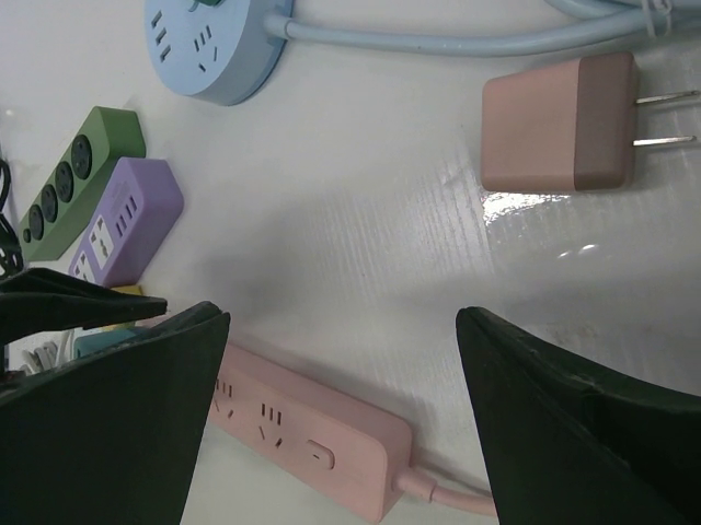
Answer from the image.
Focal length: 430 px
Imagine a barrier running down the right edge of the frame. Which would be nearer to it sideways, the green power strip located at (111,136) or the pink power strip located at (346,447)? the pink power strip
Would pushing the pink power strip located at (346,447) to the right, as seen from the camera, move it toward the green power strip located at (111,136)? no
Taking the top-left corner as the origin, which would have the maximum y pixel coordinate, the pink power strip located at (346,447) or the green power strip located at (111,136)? the pink power strip
